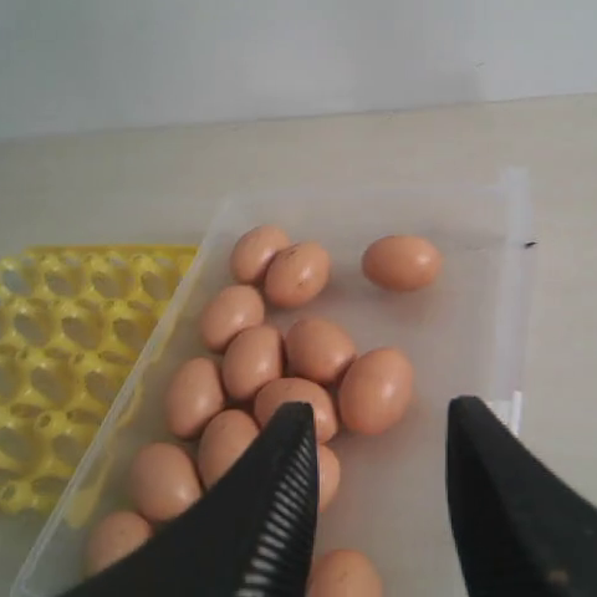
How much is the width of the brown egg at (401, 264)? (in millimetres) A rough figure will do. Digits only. 39
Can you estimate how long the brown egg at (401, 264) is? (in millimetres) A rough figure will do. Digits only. 57
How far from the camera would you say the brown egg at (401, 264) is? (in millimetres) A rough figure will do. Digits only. 427
